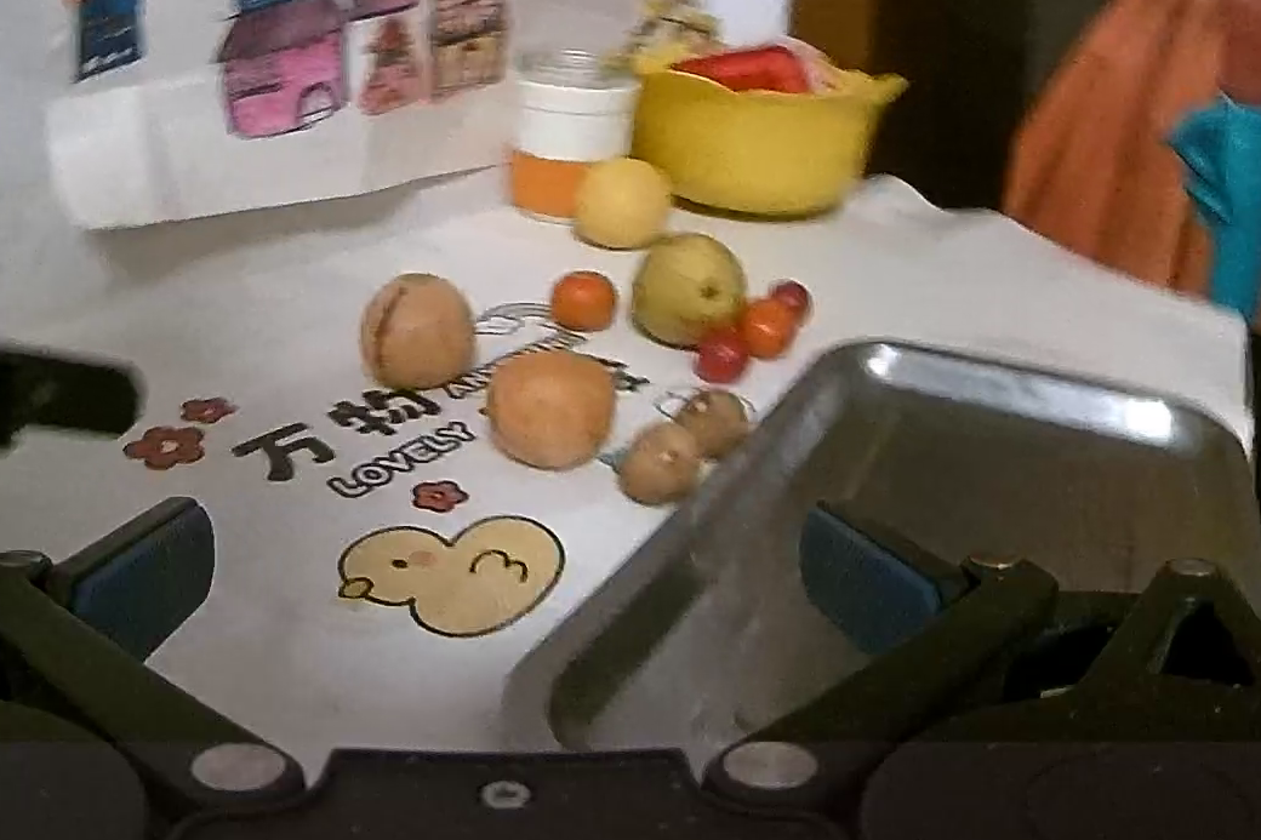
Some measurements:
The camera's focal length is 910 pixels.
Input: If the small tan fruit near [418, 330] were pushed toward the right edge of the photo, would it get horizontally farther from the large yellow-green fruit near [688, 291]?
Output: no
Input: From the camera's view, which of the two is not the rightmost: the large yellow-green fruit near [688, 291] or the small tan fruit near [418, 330]?
Output: the small tan fruit
